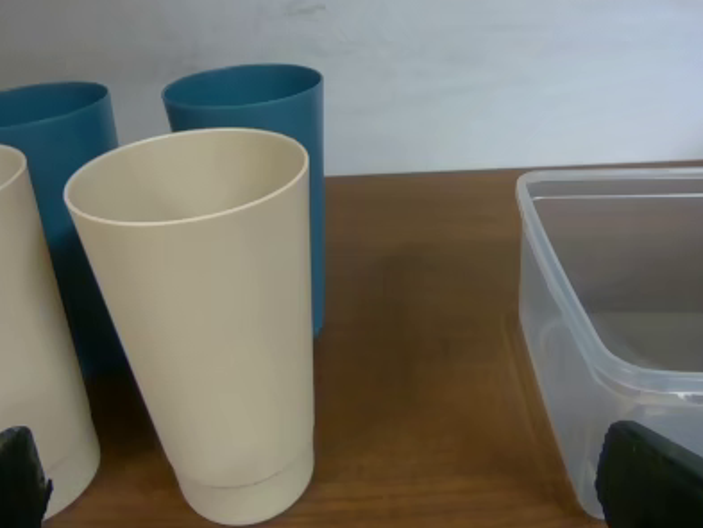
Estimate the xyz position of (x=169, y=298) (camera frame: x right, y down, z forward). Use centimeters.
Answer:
(-6.1, 1.1, 19.1)

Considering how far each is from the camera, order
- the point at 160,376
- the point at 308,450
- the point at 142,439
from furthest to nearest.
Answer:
the point at 142,439, the point at 308,450, the point at 160,376

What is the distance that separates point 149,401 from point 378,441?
0.429 feet

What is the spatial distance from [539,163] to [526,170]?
0.021m

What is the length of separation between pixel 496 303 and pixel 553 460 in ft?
0.453

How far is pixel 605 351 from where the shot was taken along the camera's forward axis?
0.228 meters

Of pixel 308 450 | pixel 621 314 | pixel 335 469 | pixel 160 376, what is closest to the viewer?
pixel 160 376

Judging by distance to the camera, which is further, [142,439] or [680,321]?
[680,321]

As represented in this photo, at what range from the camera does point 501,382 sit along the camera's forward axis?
1.153 ft

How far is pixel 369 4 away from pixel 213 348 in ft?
1.443

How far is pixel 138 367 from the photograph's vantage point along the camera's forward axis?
0.729ft

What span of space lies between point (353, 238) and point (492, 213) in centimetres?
13.3

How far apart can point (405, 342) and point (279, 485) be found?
144 mm

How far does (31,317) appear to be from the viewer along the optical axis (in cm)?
23.3

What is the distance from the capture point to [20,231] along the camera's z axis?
0.721ft

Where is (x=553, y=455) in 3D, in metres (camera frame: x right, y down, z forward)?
(0.104, 0.098, 0.305)

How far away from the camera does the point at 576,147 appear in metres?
0.620

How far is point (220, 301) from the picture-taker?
0.196m

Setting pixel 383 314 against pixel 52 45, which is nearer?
pixel 383 314

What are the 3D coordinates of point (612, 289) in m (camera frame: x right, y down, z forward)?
(0.173, 0.016, 0.392)

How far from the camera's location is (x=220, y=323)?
0.661ft

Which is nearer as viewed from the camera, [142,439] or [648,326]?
[142,439]

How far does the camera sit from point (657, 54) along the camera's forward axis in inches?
22.48
